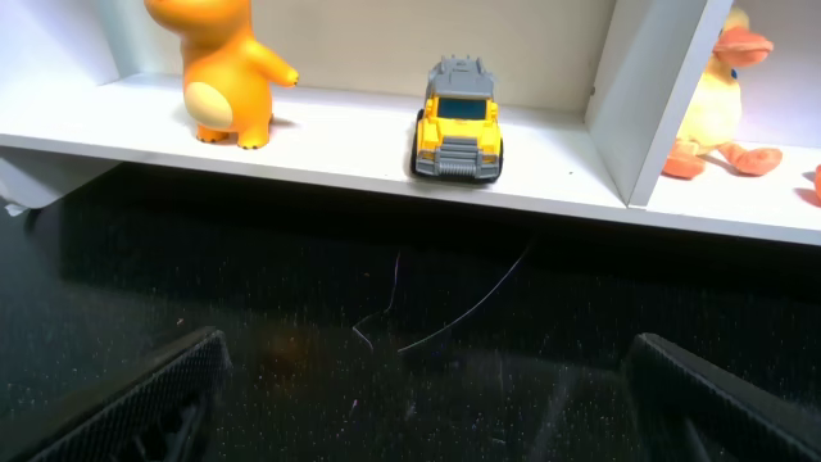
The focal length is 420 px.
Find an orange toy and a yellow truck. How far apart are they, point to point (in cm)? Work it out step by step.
Orange toy: pixel (232, 66), depth ≈ 30.0 cm
Yellow truck: pixel (457, 149), depth ≈ 26.8 cm
Difference across the image ≈ 17.2 cm
Depth difference = 30.0 - 26.8 = 3.2 cm
Total distance = sqrt(difference across the image^2 + depth difference^2) = sqrt(17.2^2 + 3.2^2) = 17.5 cm
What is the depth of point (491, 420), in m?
0.25
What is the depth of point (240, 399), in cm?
25.6
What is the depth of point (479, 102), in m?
0.27
